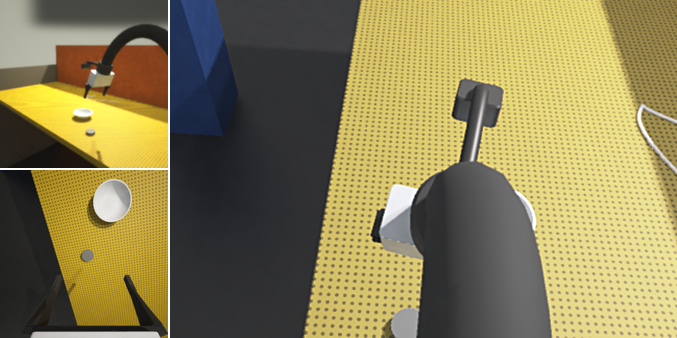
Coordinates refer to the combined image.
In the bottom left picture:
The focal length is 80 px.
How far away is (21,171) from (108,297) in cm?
162.1

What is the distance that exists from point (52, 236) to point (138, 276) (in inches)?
14.89

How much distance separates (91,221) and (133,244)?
17.7 centimetres

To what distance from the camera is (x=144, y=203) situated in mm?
246

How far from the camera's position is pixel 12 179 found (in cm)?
106.4

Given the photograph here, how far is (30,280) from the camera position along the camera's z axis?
1.395m

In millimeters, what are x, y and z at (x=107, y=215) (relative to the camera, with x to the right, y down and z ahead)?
(83, -133, 265)

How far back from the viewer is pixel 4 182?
1.087 metres

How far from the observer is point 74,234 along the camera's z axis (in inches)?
11.89

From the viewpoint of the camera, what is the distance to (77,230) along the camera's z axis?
29.7 centimetres

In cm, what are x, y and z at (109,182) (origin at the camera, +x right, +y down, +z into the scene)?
(7.5, -20.9, 22.6)

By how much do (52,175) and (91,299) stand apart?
494 millimetres

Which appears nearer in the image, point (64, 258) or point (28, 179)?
point (64, 258)

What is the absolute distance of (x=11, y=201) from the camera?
44.39 inches

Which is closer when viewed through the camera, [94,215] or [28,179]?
[94,215]

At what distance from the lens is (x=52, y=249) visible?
3.974 feet
